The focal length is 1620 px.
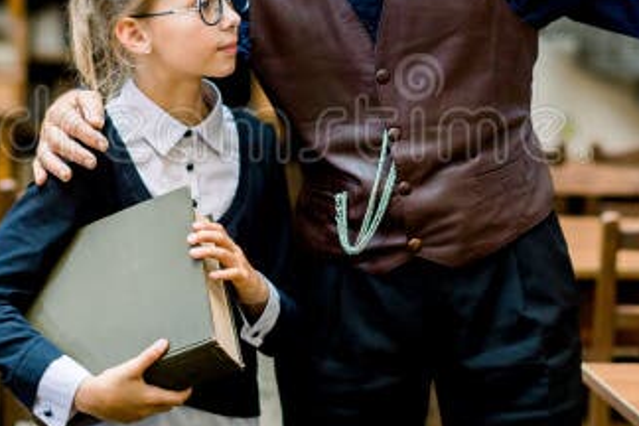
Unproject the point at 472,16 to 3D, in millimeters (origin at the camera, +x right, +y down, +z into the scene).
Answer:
(188, -241, 1979)

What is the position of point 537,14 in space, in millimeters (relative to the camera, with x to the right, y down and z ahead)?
(272, -247, 2016)

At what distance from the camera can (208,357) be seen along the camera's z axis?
1766mm

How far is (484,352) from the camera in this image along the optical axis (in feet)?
6.54

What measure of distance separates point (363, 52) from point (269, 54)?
0.41 feet

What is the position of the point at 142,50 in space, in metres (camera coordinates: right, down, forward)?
(-0.22, -0.20, 1.97)

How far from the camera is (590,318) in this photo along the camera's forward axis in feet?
12.6

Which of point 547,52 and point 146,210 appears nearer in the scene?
point 146,210

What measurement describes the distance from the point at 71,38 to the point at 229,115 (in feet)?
0.76

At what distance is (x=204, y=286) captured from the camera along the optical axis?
177 cm

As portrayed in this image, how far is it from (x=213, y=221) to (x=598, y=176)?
9.46 feet

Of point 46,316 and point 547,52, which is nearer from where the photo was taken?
point 46,316

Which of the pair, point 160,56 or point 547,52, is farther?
point 547,52

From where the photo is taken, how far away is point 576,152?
10068 millimetres

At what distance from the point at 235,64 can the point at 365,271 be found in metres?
0.30

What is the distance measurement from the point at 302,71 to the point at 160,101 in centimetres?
18

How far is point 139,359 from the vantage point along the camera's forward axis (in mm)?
1765

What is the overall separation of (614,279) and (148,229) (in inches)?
68.3

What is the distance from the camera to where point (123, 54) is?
2.02 m

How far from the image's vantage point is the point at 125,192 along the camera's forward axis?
195 centimetres

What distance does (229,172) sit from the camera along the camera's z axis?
201 cm
